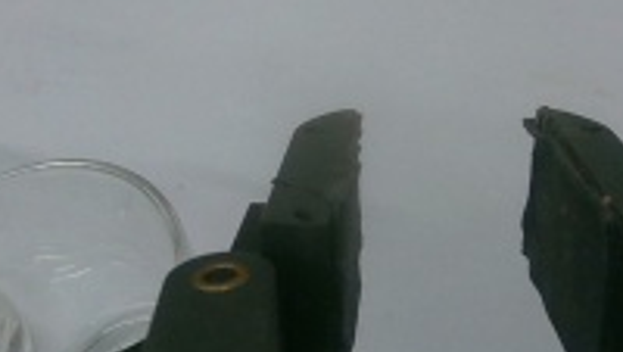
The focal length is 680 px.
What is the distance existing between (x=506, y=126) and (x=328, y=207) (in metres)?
0.194

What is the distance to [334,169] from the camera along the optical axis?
0.086 m

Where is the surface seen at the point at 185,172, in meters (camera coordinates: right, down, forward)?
(-0.048, -0.002, 0.271)

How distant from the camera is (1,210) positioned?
0.174m

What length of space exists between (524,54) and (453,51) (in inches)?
1.19

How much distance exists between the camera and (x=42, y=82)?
314mm

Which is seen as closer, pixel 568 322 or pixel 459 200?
pixel 568 322

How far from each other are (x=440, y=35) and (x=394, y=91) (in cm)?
3.7

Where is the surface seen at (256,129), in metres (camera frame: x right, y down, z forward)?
(-0.021, -0.019, 0.277)

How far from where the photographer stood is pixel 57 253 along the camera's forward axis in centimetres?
18.8

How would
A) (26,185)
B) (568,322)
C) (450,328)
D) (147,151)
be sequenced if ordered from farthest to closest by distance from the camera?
(147,151), (450,328), (26,185), (568,322)

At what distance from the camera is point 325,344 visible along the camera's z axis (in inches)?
3.13

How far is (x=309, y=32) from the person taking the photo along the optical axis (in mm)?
304

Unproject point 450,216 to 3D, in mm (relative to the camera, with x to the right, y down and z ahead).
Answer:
(50, 14, 239)

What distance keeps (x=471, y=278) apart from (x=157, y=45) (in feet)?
0.592

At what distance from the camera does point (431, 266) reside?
230mm

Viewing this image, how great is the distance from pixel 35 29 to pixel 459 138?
0.700ft

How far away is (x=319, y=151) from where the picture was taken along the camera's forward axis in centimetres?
9.2

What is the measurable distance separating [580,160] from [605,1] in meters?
0.237

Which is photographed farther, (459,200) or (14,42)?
(14,42)

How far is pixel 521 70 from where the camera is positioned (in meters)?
0.270

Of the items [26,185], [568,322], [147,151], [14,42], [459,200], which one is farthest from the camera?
[14,42]

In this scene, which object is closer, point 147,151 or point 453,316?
point 453,316
